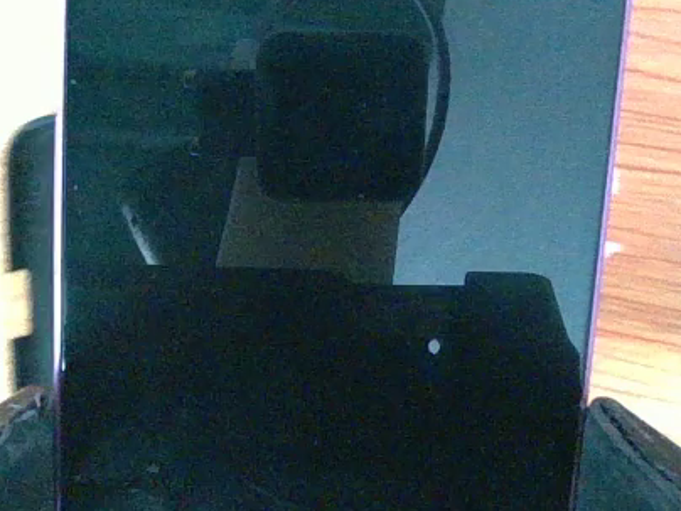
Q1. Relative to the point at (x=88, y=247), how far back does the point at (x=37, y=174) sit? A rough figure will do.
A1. 11 centimeters

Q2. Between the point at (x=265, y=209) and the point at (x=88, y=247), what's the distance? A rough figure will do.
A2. 2 centimeters

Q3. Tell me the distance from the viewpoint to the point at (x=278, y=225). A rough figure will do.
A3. 8 centimeters

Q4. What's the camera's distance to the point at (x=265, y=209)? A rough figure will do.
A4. 8 centimeters

